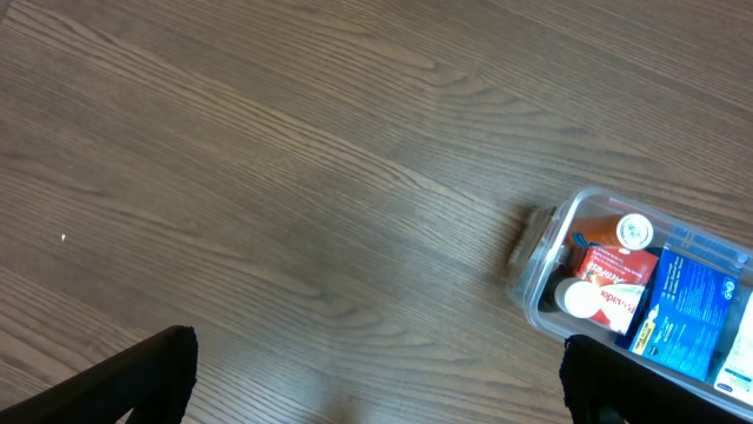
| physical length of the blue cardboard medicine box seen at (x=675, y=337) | 110 millimetres |
